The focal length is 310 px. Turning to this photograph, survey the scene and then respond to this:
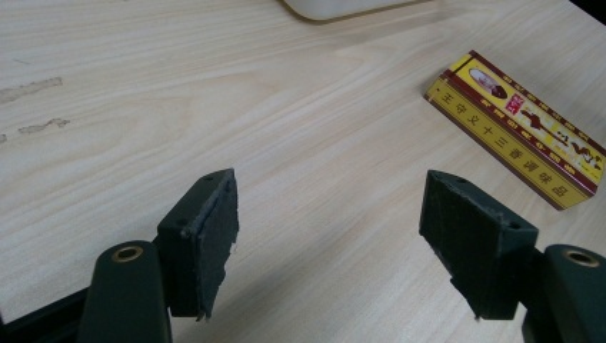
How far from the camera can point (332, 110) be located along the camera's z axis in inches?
7.82

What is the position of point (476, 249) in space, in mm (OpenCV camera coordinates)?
(42, 19, 75)

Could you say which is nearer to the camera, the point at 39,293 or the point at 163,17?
the point at 39,293

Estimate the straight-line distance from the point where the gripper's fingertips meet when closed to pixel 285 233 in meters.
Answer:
0.044

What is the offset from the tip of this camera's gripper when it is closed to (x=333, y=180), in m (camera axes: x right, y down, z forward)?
(0.007, -0.003, 0.057)

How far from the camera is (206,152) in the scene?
0.158m

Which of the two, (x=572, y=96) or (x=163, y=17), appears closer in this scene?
(x=163, y=17)

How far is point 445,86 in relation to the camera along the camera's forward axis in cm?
21.6

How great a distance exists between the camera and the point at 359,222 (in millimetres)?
161

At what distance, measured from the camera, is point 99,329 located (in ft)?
0.154

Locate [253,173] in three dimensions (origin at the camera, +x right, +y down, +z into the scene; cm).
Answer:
(-2.5, 0.1, 15.9)

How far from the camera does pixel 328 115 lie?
0.196 m

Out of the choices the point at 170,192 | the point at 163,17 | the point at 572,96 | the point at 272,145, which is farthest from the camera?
the point at 572,96

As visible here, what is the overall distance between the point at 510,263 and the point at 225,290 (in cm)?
10.2

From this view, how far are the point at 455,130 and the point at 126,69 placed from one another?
0.215 m

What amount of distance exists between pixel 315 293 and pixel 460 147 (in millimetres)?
148

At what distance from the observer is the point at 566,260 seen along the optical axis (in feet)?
0.202

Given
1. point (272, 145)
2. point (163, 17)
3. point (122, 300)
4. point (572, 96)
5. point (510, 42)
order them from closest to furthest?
point (122, 300), point (272, 145), point (163, 17), point (572, 96), point (510, 42)

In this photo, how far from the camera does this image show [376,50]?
248 millimetres

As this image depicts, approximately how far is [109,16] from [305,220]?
17.3 cm

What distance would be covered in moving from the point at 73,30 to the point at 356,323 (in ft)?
0.711

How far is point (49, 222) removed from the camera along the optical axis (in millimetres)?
122

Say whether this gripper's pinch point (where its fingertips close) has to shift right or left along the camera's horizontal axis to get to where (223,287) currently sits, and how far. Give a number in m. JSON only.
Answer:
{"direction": "left", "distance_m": 0.042}

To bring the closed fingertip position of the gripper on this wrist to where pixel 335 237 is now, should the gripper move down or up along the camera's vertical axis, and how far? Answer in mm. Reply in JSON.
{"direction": "down", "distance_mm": 25}

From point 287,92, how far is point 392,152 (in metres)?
0.076

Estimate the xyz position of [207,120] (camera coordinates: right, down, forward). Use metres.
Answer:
(-0.052, -0.028, 0.168)

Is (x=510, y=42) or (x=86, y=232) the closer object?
(x=86, y=232)
